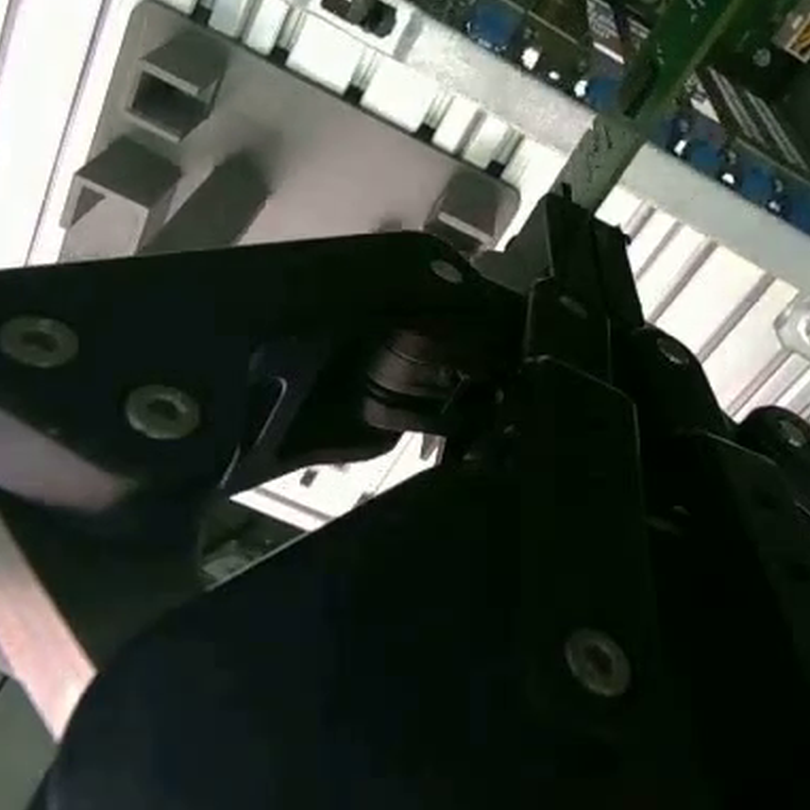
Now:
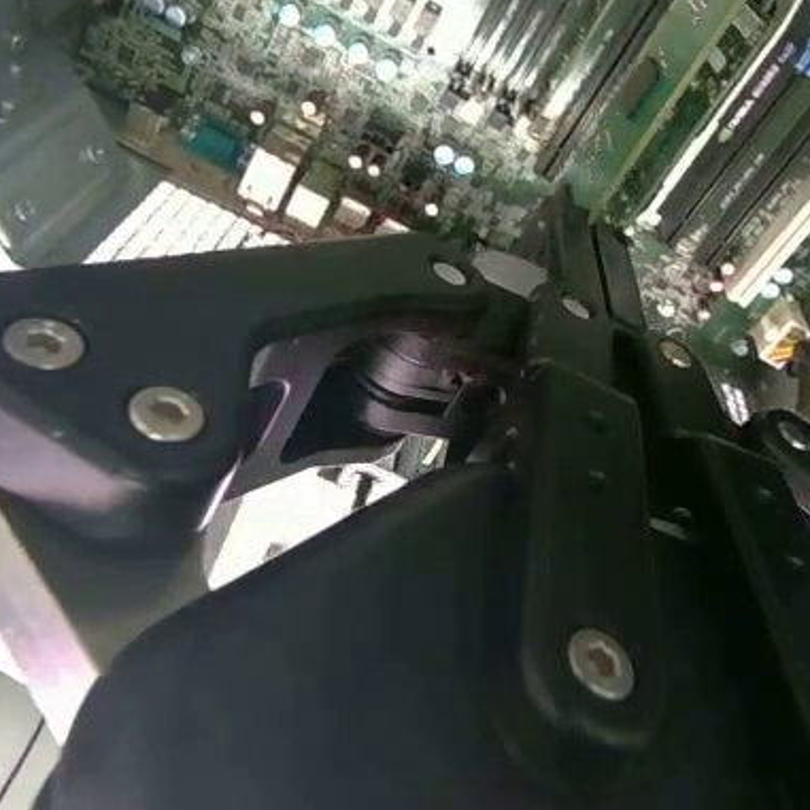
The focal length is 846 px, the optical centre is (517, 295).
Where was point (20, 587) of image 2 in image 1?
on the gripper
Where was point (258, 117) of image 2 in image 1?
out of view
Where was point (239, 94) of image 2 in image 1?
out of view
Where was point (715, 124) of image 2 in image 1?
out of view
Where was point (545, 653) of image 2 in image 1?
on the gripper
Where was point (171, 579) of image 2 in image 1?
on the gripper
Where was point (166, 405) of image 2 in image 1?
on the gripper
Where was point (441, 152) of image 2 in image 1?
out of view
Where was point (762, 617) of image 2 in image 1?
on the gripper
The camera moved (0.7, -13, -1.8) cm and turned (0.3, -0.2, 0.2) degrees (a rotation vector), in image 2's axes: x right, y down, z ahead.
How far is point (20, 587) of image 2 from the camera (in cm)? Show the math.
In image 1: it moves with the camera, so can't triangulate
Estimated depth: about 6.8 cm
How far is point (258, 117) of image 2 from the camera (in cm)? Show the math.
In image 1: out of view, so can't triangulate
Estimated depth: about 33.5 cm
